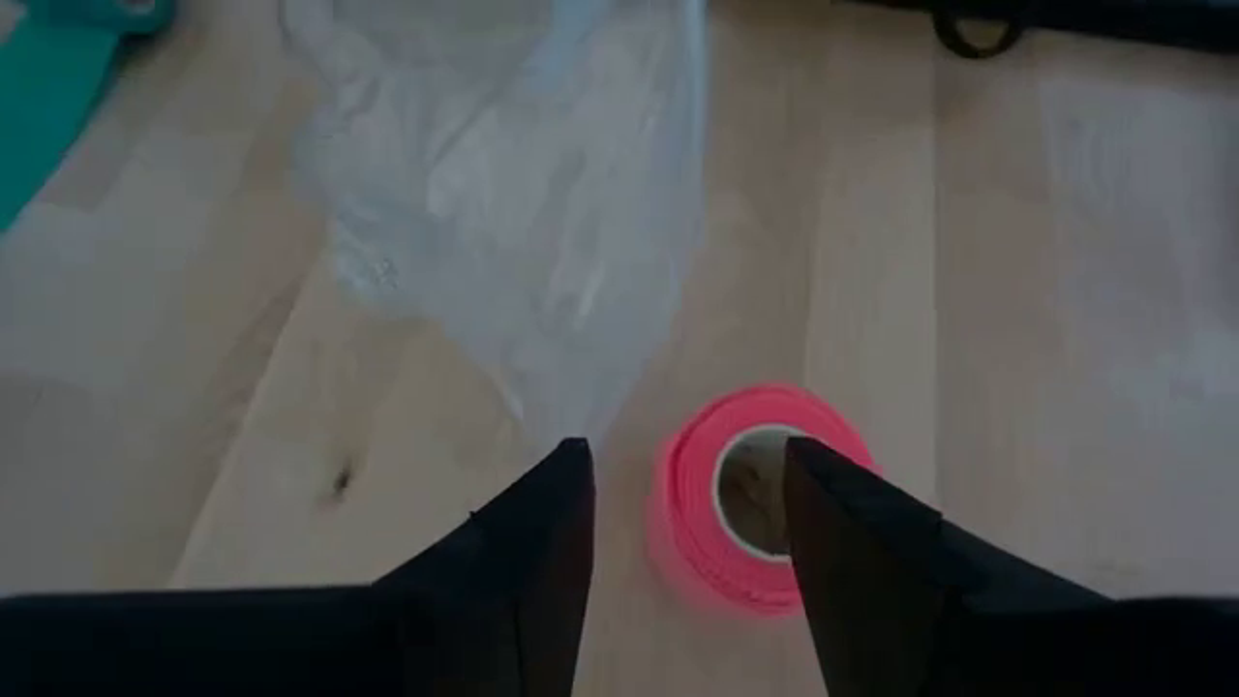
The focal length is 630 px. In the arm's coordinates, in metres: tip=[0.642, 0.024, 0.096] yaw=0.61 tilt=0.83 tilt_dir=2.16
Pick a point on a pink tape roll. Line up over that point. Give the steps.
Pink tape roll: at (728, 577)
Where the gripper would land: (670, 498)
Offset right in the image ≈ 0.012 m
Offset up in the image ≈ -0.016 m
Image right, in the arm's axes = (cos(yaw), sin(yaw)) = (cos(0.61), sin(0.61)) = (0.820, 0.573)
Image up, in the arm's axes = (-sin(yaw), cos(yaw)) = (-0.573, 0.820)
Move = offset right * image right + offset up * image up = 0.012 * (0.820, 0.573) + (-0.016) * (-0.573, 0.820) = (0.019, -0.006) m
Target = tip + move = (0.642, 0.024) + (0.019, -0.006) = (0.661, 0.018) m
Distance to move = sqrt(0.019^2 + (-0.006)^2) = 0.01992 m
Lined up before the move (within 0.02 m)? 0.01992 < 0.02, so yes
